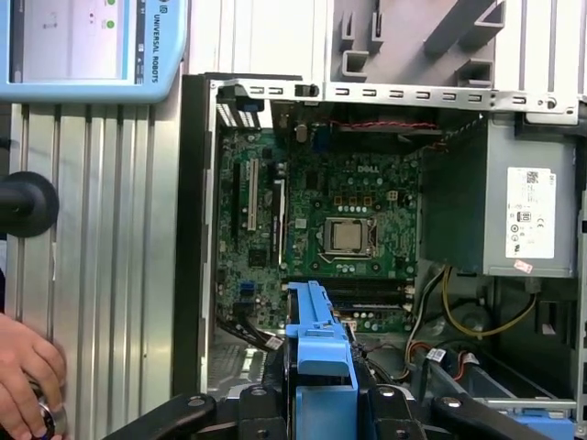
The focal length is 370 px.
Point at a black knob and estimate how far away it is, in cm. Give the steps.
Pixel: (23, 201)
Opposite edges: (29, 171), (29, 237)
Size in pixels = 237 - 171 = 66 px
Real size ~ 8.3 cm
Distance = focal length * real size / size in pixels = 370 * 8.3 / 66 = 46.5 cm
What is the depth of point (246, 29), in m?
0.459
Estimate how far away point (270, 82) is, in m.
0.290
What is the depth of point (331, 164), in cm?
44.8
